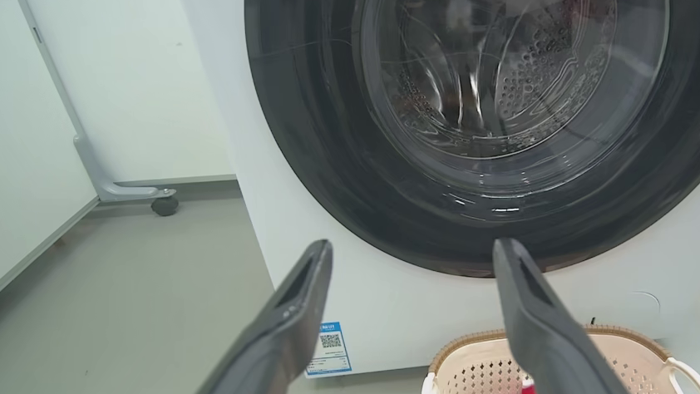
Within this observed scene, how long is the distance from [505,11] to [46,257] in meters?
1.223

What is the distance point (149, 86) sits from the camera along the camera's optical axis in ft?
3.896

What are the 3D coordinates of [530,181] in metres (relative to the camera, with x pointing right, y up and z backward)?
(0.217, 0.020, -0.464)

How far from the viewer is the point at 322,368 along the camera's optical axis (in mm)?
645

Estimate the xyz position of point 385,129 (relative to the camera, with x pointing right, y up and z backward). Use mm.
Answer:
(41, 74, -455)

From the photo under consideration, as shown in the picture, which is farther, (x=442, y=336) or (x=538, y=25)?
(x=442, y=336)

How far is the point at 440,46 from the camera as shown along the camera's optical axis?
0.449 meters

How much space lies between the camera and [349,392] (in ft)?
2.068

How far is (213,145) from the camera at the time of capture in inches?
49.40

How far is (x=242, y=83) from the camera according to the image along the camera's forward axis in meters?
0.444

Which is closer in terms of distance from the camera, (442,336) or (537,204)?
(537,204)

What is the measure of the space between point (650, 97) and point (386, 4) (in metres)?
0.302

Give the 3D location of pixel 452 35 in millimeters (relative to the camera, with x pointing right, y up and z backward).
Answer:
(112, 175, -442)

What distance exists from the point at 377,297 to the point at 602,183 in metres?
0.326

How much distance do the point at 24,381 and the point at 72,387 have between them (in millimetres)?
105

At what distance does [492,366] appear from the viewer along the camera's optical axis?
0.531 meters

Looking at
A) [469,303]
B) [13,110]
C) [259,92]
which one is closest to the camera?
[259,92]

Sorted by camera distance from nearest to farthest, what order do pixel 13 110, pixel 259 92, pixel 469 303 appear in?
pixel 259 92 → pixel 469 303 → pixel 13 110

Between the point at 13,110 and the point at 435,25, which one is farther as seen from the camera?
the point at 13,110

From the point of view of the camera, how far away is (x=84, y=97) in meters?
1.219

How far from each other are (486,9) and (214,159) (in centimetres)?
101.7

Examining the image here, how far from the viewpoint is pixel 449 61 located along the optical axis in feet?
1.502

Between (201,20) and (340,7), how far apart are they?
0.139 metres
